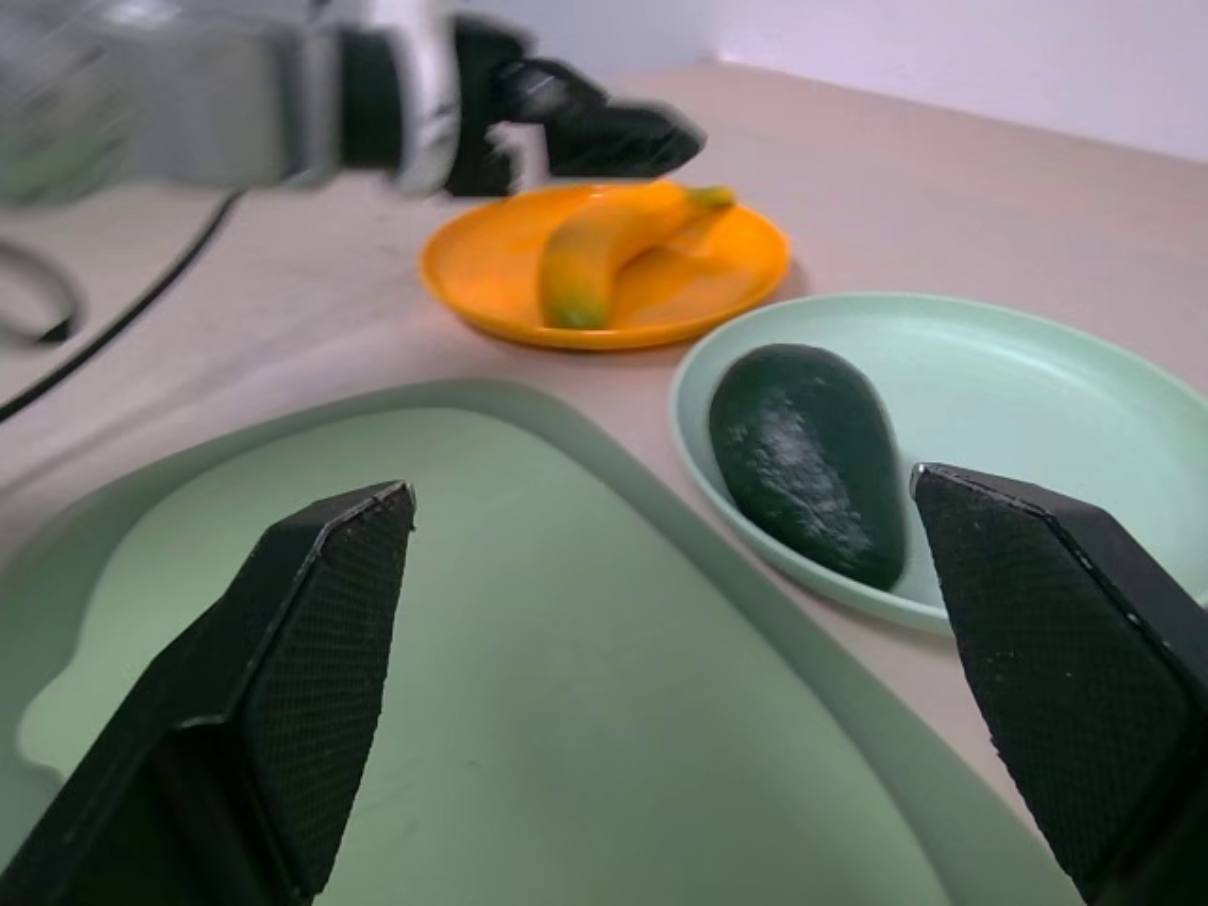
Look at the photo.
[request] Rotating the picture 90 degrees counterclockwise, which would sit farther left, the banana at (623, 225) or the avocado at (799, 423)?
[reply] The banana.
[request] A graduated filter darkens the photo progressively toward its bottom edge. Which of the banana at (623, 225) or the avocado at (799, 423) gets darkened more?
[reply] The avocado.
